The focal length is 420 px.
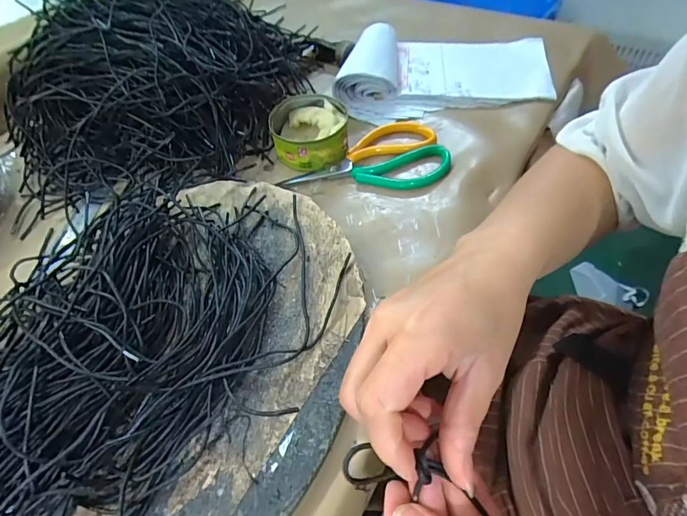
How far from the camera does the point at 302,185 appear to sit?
0.426 m

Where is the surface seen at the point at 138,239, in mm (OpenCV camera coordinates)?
(-166, -15, 338)

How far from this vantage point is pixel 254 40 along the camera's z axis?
44.3 cm

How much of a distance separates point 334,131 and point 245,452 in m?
0.296

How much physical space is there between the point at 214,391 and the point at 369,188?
23.8cm

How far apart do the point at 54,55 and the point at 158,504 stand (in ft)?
1.333

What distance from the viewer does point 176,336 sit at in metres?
0.319

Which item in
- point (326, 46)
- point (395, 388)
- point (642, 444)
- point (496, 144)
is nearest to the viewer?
point (395, 388)

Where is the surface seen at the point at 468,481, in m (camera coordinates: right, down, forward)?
(0.056, 0.101, 0.188)

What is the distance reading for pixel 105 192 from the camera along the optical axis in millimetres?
423

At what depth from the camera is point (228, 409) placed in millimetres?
285

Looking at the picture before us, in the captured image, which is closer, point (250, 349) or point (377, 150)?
point (250, 349)

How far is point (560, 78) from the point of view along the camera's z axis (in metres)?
0.546

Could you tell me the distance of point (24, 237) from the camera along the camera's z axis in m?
0.403

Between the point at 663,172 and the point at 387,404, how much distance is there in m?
0.234

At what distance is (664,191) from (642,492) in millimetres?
188

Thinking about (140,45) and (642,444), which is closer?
(642,444)

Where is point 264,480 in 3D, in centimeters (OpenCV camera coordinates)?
(-4.9, 13.8, 25.9)

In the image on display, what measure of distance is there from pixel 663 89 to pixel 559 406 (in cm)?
24.2

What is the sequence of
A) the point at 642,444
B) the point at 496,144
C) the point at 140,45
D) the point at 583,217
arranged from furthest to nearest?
the point at 496,144 > the point at 140,45 > the point at 583,217 > the point at 642,444

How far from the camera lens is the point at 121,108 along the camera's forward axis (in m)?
0.397

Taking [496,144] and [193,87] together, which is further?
[496,144]

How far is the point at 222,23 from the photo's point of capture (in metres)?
0.419
